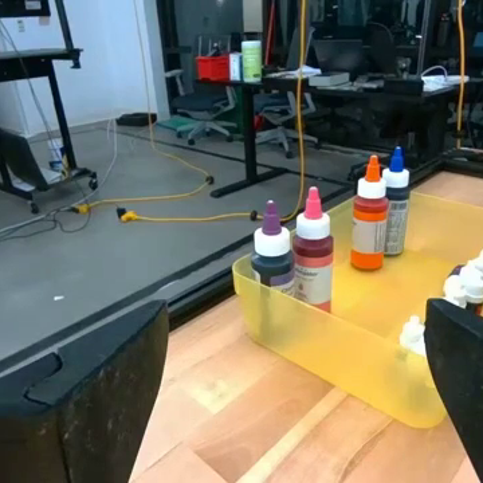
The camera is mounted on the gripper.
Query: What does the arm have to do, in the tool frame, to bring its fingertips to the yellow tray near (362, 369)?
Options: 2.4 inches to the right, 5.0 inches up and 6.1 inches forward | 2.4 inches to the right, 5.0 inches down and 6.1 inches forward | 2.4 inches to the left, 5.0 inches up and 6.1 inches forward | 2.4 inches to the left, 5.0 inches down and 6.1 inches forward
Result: 2.4 inches to the right, 5.0 inches down and 6.1 inches forward
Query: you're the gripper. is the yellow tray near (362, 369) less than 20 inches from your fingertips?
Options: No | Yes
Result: Yes
